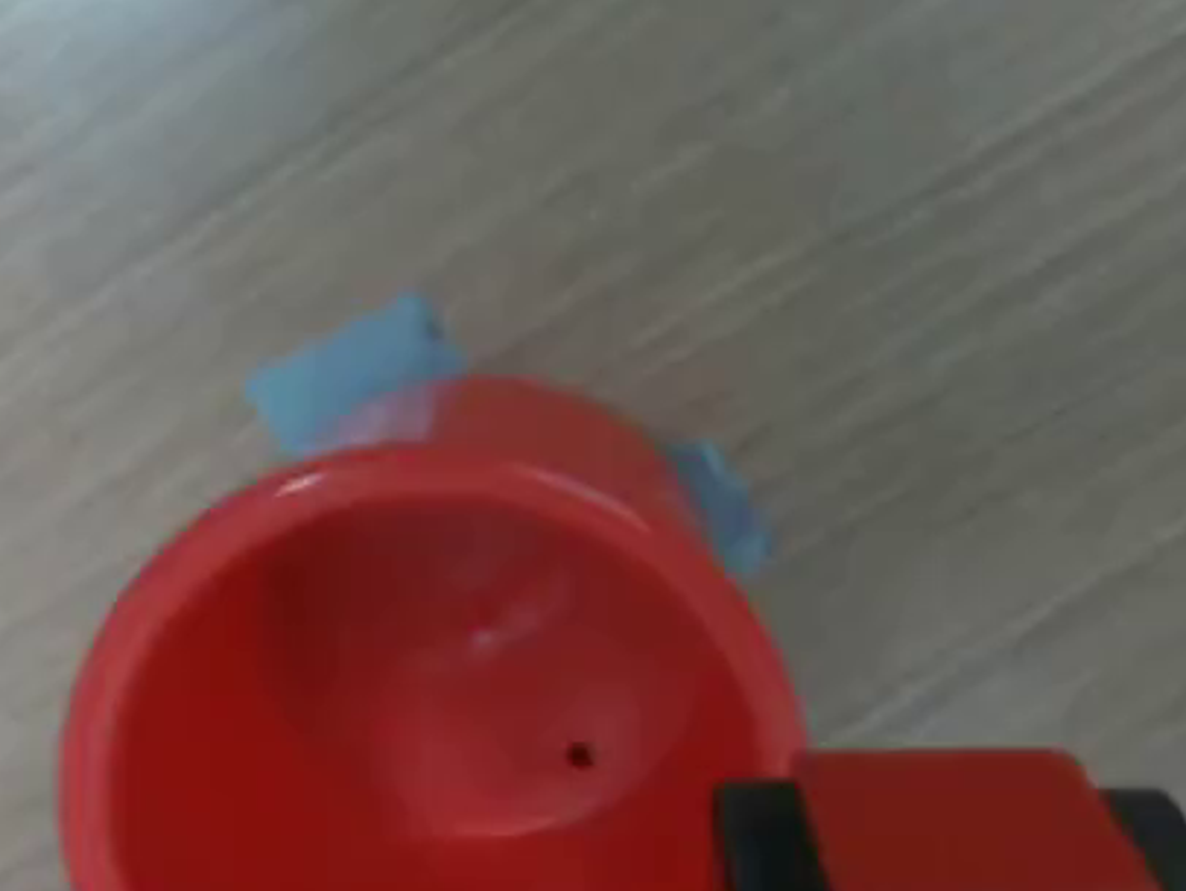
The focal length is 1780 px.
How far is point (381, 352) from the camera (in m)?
0.29
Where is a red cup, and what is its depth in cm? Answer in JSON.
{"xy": [413, 714], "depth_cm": 29.6}
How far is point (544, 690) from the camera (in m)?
0.30
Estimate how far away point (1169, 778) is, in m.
0.30
